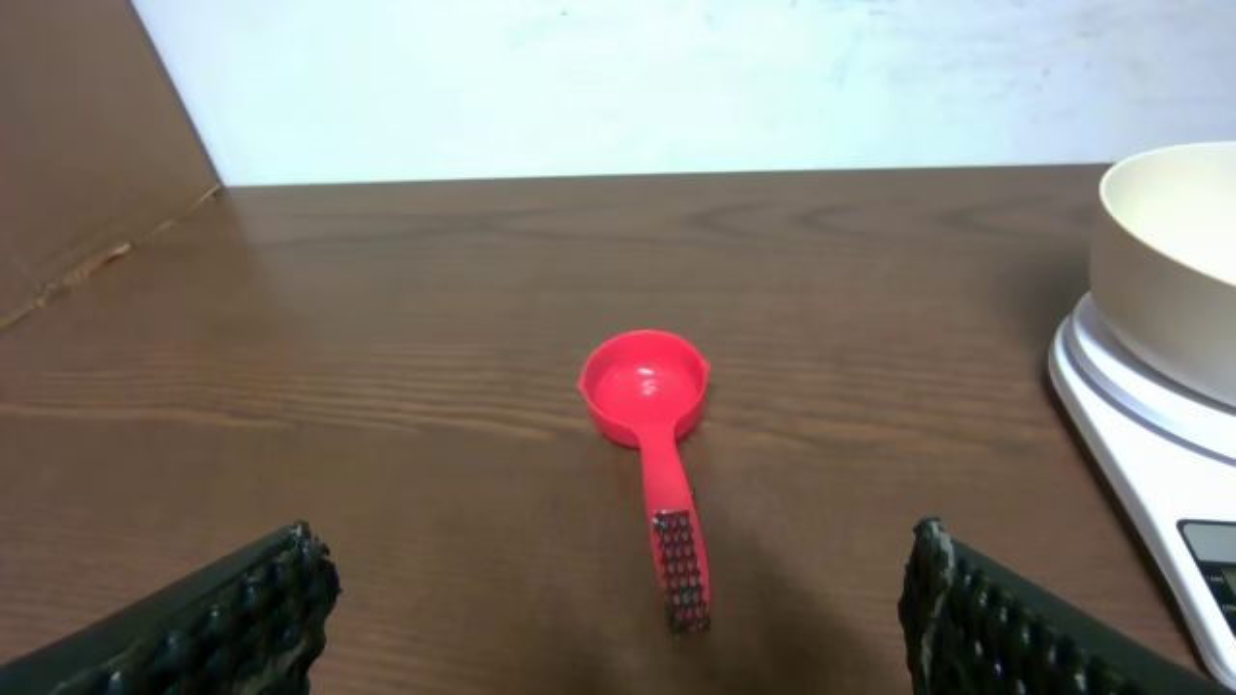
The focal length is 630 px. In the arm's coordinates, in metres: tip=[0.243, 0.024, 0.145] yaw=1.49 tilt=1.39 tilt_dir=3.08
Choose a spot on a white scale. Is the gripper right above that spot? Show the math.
White scale: at (1155, 427)
Going straight down, the gripper lands: below the picture
Gap right in the picture ≈ 0.226 m
Gap up in the picture ≈ 0.145 m
Picture right, in the arm's axes = (cos(yaw), sin(yaw)) = (cos(1.49), sin(1.49)) = (0.081, 0.997)
Picture up, in the arm's axes = (-sin(yaw), cos(yaw)) = (-0.997, 0.081)
Move = gap right * picture right + gap up * picture up = 0.226 * (0.081, 0.997) + 0.145 * (-0.997, 0.081) = (-0.126, 0.237) m
New position = tip + move = (0.243, 0.024) + (-0.126, 0.237) = (0.117, 0.261) m
Length of the move = sqrt((-0.126)^2 + 0.237^2) = 0.268 m
Lined up (within 0.02 m)? 0.268 >= 0.02, so no
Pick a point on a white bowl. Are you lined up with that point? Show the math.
White bowl: at (1144, 248)
Going straight down, the gripper lands: below the picture
Gap right in the picture ≈ 0.206 m
Gap up in the picture ≈ 0.169 m
Picture right, in the arm's axes = (cos(yaw), sin(yaw)) = (cos(1.49), sin(1.49)) = (0.081, 0.997)
Picture up, in the arm's axes = (-sin(yaw), cos(yaw)) = (-0.997, 0.081)
Move = gap right * picture right + gap up * picture up = 0.206 * (0.081, 0.997) + 0.169 * (-0.997, 0.081) = (-0.152, 0.219) m
New position = tip + move = (0.243, 0.024) + (-0.152, 0.219) = (0.091, 0.243) m
Length of the move = sqrt((-0.152)^2 + 0.219^2) = 0.267 m
Lined up (within 0.02 m)? 0.267 >= 0.02, so no
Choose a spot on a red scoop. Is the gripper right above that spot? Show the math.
Red scoop: at (646, 369)
Going straight down, the gripper lands: below the picture
Gap right in the picture ≈ 0.002 m
Gap up in the picture ≈ 0.211 m
Picture right, in the arm's axes = (cos(yaw), sin(yaw)) = (cos(1.49), sin(1.49)) = (0.081, 0.997)
Picture up, in the arm's axes = (-sin(yaw), cos(yaw)) = (-0.997, 0.081)
Move = gap right * picture right + gap up * picture up = 0.002 * (0.081, 0.997) + 0.211 * (-0.997, 0.081) = (-0.210, 0.019) m
New position = tip + move = (0.243, 0.024) + (-0.210, 0.019) = (0.033, 0.043) m
Length of the move = sqrt((-0.210)^2 + 0.019^2) = 0.211 m
Lined up (within 0.02 m)? 0.211 >= 0.02, so no
